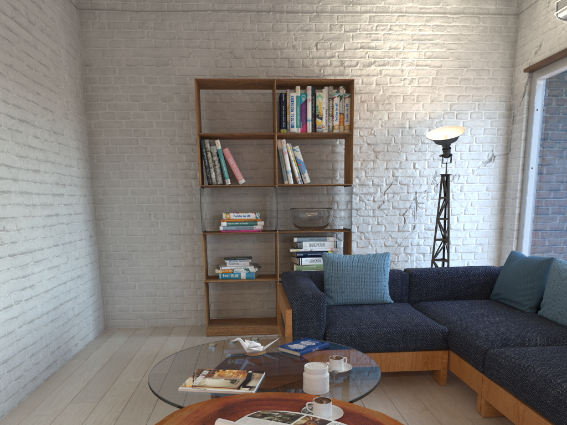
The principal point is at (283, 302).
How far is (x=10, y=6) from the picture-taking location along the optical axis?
2.95 metres

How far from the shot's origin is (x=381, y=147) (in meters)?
4.54

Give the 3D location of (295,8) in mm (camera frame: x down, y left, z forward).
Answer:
(-2596, -110, 4253)

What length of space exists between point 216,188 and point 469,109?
8.14ft

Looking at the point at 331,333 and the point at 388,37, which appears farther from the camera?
the point at 388,37

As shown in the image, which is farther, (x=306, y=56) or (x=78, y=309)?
(x=306, y=56)

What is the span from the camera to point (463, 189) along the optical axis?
4.67 meters

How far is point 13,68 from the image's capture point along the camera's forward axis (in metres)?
2.96

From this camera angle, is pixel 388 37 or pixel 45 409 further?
pixel 388 37

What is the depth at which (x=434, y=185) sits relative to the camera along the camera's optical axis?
4649 millimetres

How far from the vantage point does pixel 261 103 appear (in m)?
4.39

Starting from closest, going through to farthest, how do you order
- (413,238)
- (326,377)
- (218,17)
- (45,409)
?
(326,377) < (45,409) < (218,17) < (413,238)

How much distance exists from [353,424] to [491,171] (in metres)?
3.90

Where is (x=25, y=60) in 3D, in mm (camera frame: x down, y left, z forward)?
(-1567, 1673, 3127)

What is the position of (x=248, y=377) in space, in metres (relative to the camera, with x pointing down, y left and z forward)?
(0.33, 0.15, 2.13)

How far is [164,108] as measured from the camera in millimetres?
4346

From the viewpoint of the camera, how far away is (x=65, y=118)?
3.78 metres

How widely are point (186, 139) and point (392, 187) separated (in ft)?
6.50

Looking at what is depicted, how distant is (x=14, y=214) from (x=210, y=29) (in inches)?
98.1

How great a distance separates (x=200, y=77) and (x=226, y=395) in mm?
3399

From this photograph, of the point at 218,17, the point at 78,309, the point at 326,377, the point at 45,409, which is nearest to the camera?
the point at 326,377

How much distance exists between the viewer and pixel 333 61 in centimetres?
436

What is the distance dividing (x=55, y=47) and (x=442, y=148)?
3.39 metres
